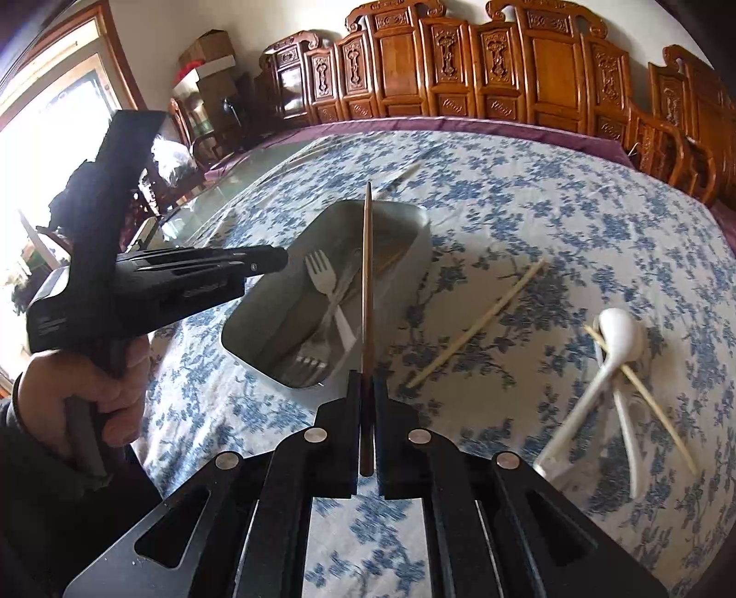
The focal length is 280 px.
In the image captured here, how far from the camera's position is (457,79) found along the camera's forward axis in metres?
0.857

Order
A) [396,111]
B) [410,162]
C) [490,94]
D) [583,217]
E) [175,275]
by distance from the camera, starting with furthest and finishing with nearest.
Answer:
[396,111] > [490,94] > [410,162] > [583,217] > [175,275]

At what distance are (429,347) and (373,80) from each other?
1.408 m

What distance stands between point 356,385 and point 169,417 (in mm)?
256

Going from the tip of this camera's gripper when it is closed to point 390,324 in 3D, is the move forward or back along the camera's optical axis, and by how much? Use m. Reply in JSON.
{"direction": "forward", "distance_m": 0.099}

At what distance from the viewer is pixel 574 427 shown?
0.151 metres

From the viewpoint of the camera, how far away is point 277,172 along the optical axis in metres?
0.592

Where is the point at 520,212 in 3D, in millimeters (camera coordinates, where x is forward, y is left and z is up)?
(307, -196, 125)

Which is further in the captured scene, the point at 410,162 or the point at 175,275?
the point at 410,162

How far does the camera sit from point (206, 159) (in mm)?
1329

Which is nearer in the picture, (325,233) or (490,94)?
(325,233)

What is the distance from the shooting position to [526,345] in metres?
0.204

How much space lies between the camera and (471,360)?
0.210 meters

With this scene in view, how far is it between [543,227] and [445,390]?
0.236 metres

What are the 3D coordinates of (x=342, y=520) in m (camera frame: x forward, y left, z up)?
(0.155, 0.016, -0.143)

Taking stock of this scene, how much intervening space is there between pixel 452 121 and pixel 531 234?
0.930 meters

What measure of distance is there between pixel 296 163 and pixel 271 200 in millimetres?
182

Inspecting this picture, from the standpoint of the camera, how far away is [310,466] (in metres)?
0.072

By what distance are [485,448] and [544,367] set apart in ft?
0.263

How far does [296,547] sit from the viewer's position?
43 millimetres

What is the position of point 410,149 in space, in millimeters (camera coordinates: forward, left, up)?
(499, -88, 323)

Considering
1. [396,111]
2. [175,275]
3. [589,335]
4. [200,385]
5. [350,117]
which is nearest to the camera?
[175,275]

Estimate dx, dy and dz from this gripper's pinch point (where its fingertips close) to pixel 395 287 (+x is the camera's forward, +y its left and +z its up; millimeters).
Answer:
(87, -21, 54)

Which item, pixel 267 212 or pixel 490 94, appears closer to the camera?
pixel 267 212

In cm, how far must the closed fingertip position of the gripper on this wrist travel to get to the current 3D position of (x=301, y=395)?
6.4

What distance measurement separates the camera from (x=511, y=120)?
2.781ft

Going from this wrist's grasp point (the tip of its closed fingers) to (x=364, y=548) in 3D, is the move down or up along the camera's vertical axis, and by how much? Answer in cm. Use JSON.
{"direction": "down", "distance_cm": 12.1}
